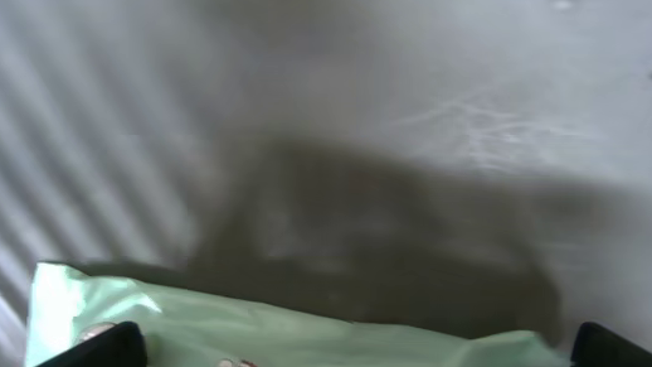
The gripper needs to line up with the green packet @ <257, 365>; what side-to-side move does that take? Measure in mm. 19 left
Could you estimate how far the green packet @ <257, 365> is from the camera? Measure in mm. 89
